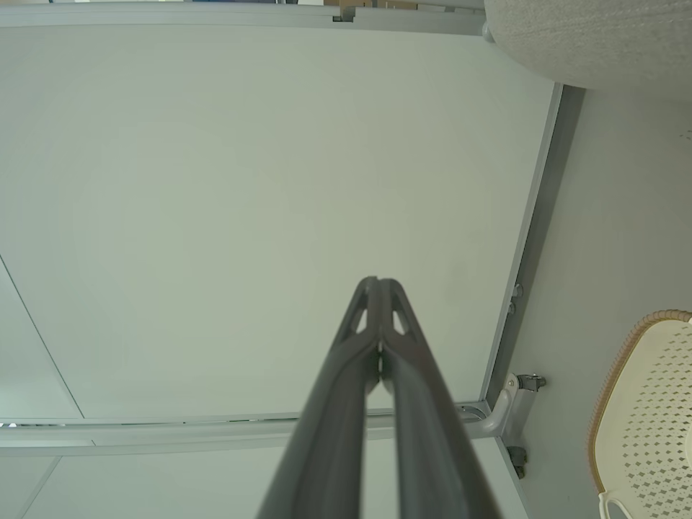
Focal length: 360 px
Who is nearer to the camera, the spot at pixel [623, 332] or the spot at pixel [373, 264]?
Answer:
Closer: the spot at pixel [623, 332]
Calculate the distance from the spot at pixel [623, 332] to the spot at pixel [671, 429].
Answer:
About 18.7 cm apart.
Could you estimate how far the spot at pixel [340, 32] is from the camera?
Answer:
Estimated at 61.5 cm.
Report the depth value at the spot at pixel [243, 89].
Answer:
Looks like 66.0 cm.
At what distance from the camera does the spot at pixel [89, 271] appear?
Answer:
Looks like 82.4 cm.
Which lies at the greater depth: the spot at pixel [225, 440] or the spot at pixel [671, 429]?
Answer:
The spot at pixel [225, 440] is farther.
